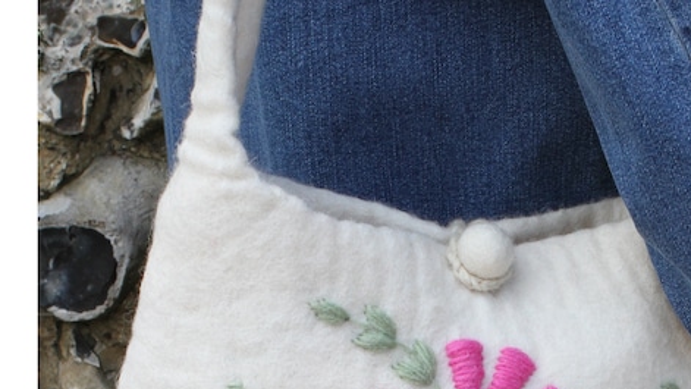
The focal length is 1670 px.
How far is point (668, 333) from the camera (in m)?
0.608
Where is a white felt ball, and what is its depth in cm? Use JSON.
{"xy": [486, 250], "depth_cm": 58.7}
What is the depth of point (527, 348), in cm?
59.4
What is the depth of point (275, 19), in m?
0.617
